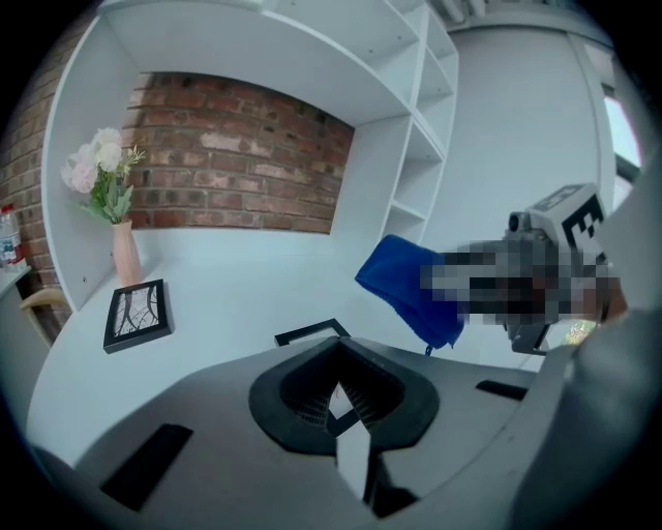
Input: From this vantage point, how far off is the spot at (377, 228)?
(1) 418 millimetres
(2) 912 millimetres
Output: 1
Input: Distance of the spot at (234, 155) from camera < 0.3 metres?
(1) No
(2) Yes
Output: 1
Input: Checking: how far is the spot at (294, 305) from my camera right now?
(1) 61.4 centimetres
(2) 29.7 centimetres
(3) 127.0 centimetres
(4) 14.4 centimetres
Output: 2
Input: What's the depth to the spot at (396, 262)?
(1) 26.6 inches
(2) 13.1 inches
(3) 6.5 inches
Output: 3
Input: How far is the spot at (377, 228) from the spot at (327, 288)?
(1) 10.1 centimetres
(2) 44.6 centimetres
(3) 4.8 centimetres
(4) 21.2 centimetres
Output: 4
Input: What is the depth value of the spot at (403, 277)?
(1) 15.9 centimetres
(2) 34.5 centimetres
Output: 1
